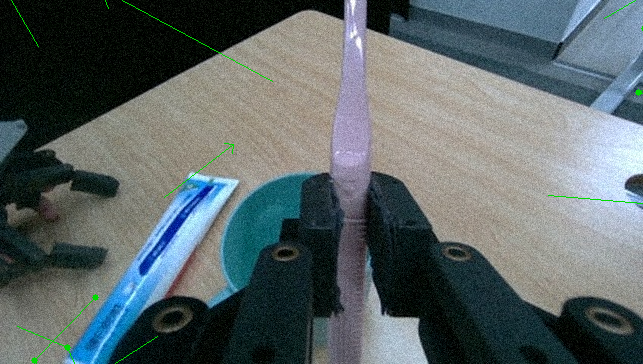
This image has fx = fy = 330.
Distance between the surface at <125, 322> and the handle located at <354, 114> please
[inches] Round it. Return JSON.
{"estimate_in": 9}
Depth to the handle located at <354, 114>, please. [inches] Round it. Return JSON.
{"estimate_in": 4}
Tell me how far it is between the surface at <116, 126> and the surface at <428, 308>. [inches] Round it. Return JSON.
{"estimate_in": 19}
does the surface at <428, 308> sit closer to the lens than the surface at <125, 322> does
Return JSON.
{"estimate": true}
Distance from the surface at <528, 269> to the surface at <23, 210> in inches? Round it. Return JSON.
{"estimate_in": 20}
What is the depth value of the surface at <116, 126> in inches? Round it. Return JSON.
{"estimate_in": 17}
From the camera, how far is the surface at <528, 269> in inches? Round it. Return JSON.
{"estimate_in": 10}
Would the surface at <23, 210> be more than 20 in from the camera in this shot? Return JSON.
{"estimate": false}
